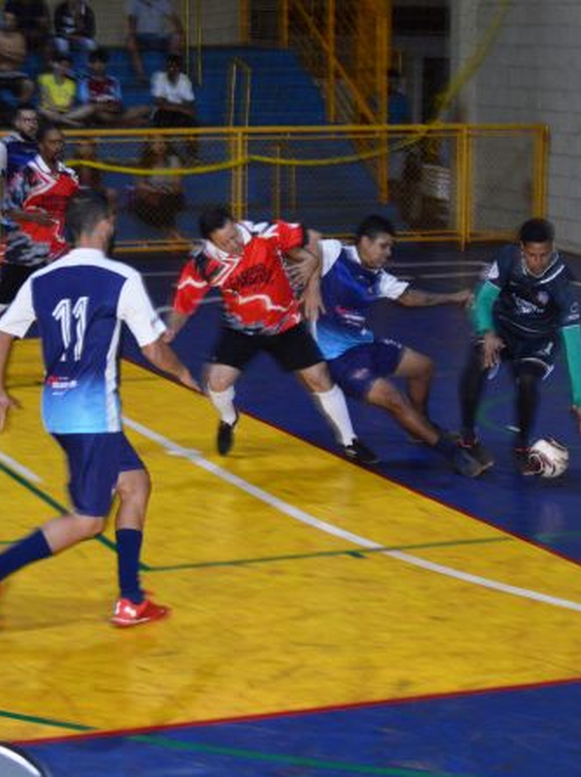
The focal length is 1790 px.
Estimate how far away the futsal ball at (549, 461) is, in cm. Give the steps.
Edge pixels: (549, 438), (549, 479)
Real size ≈ 24.4 cm
Size in the image = 479 - 438 = 41 px
Distance = focal length * real size / size in the image = 1790 * 24.4 / 41 = 1065.3 cm
